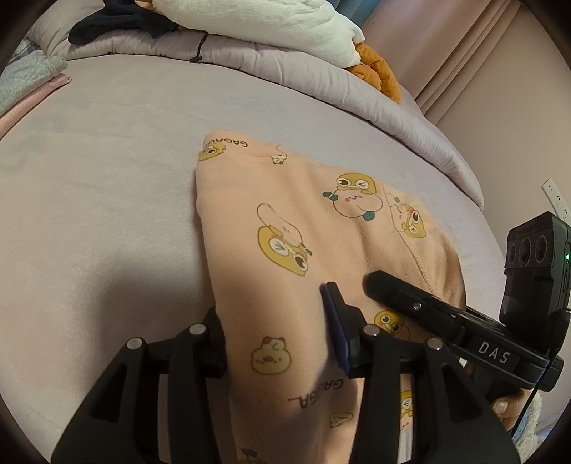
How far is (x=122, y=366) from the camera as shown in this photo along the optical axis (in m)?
0.050

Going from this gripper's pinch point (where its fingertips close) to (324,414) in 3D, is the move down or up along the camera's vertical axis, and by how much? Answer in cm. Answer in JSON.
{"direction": "down", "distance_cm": 5.2}

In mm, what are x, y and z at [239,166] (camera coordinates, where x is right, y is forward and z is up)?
(-30, 134, 44)

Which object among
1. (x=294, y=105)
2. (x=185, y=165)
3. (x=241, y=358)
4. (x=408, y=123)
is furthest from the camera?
(x=408, y=123)

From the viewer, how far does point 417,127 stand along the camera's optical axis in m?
0.439

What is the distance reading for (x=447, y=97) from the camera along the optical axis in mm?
959

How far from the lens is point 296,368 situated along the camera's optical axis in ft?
0.243

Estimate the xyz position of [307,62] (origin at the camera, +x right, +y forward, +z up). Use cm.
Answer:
(4.0, 33.5, 33.9)

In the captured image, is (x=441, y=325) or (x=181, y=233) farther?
(x=181, y=233)

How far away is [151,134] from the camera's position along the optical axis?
158 millimetres

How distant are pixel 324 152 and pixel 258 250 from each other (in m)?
0.201

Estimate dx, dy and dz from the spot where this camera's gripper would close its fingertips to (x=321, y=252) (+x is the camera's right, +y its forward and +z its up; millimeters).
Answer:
(22, 5, 23)

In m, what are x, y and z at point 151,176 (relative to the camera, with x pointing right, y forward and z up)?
(-0.101, 0.136, 0.043)

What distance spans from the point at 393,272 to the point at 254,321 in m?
0.101

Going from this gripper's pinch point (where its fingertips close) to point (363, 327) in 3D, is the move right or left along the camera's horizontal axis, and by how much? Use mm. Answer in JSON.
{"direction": "right", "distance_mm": 32}

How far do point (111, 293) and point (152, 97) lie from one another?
233 millimetres

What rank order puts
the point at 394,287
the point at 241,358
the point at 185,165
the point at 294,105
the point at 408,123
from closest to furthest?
1. the point at 241,358
2. the point at 394,287
3. the point at 185,165
4. the point at 294,105
5. the point at 408,123

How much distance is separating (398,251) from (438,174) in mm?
560

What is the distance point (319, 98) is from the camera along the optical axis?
379 millimetres

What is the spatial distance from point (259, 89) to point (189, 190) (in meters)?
0.264

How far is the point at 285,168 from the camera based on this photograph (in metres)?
0.154

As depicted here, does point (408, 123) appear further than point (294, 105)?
Yes

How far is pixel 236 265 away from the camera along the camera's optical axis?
0.093 metres

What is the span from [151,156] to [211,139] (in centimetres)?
5.5

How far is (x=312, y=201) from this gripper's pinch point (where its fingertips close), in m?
0.062

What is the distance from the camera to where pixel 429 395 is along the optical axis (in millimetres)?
42
